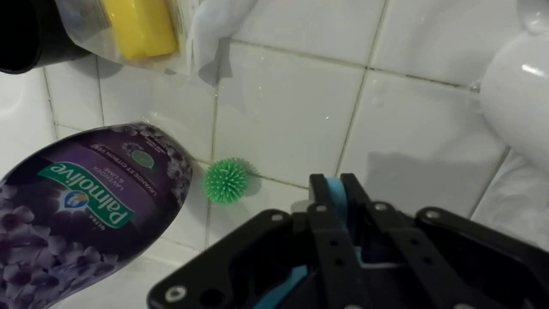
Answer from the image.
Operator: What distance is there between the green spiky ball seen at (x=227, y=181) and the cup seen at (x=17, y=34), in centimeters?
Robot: 19.2 cm
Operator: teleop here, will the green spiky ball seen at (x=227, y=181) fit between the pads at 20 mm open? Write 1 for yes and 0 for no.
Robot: 0
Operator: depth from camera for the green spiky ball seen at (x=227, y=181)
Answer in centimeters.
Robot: It's 26.1 cm away.
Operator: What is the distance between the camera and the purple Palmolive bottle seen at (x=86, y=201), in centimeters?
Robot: 20.0 cm.
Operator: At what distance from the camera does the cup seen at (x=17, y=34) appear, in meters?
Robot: It's about 0.237 m away.
